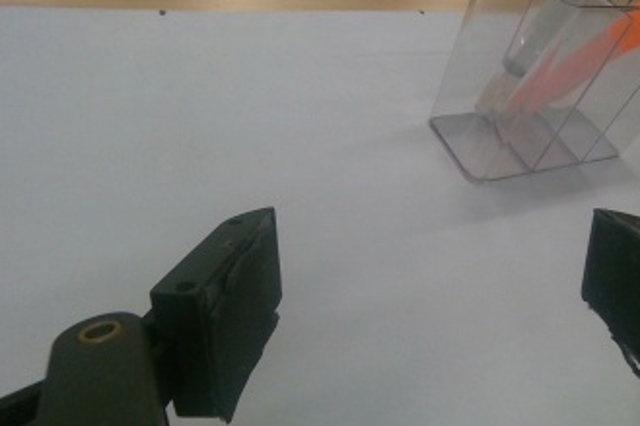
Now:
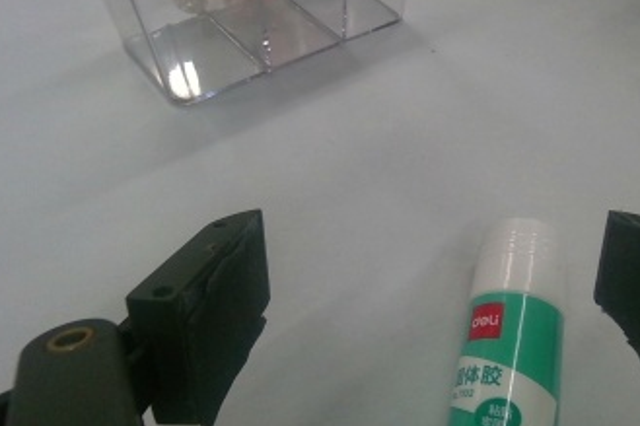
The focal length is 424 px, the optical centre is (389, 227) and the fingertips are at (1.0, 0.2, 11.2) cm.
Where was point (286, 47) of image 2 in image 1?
[542, 158]
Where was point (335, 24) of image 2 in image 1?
[575, 149]
